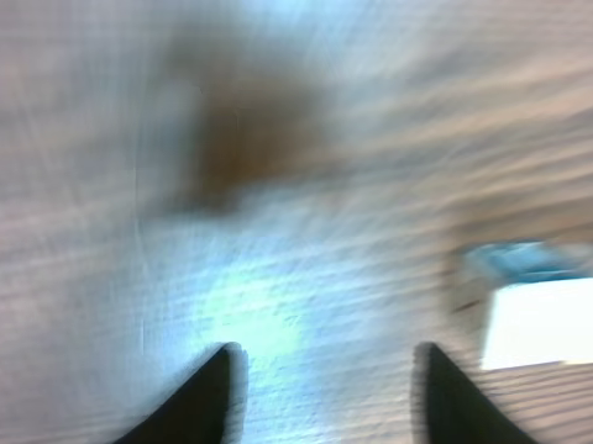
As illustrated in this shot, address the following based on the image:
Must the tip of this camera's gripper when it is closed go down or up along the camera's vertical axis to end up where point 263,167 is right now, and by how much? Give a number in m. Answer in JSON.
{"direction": "up", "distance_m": 0.050}

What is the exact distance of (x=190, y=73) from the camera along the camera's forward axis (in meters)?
0.109

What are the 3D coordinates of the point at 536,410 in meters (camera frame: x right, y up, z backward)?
(0.107, -0.084, -0.171)

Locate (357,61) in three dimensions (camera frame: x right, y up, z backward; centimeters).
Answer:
(1.7, 4.5, -11.1)

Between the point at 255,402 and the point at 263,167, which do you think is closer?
the point at 263,167

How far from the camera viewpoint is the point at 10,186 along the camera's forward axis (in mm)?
115

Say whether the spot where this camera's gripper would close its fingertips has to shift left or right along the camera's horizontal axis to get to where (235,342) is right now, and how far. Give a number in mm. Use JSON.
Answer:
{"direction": "left", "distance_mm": 26}

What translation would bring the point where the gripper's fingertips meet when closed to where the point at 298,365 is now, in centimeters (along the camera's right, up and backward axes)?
(-0.4, -1.9, -5.3)

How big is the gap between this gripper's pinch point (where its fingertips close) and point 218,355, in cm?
2.4

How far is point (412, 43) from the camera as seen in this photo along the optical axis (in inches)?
4.38

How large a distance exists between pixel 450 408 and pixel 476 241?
3.30 inches

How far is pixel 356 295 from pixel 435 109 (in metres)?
0.067

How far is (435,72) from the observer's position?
115 millimetres

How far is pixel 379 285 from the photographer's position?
139mm

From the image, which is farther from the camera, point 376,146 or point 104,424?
point 104,424

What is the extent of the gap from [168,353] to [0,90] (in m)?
0.091

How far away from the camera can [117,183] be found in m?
0.118

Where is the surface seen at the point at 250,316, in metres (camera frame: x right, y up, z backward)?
(-0.016, -0.032, -0.138)

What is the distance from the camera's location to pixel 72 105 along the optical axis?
10.9cm

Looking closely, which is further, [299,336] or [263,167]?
[299,336]

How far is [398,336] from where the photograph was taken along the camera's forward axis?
0.484 feet

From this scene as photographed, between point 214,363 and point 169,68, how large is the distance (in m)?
0.076

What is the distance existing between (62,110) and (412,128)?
0.097 metres

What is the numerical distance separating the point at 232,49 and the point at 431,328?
117mm

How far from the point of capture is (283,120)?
0.379ft
